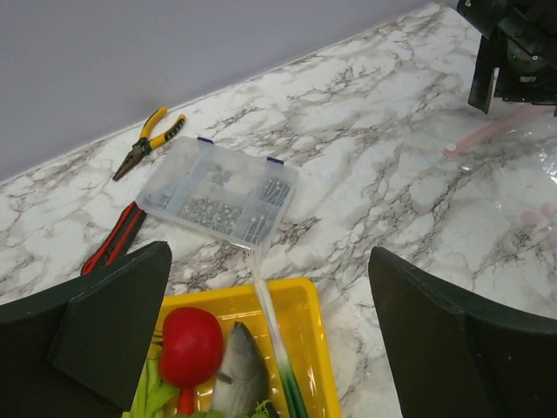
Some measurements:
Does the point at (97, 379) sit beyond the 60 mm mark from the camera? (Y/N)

Y

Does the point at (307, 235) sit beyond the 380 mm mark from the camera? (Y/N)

Y

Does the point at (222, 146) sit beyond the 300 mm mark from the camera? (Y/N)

Y

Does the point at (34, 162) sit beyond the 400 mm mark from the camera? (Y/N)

Y

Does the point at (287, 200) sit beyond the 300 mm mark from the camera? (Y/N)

Y

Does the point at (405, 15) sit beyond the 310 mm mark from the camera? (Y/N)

Y

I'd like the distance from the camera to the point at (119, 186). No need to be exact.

542 mm

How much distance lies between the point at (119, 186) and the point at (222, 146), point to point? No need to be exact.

177 mm

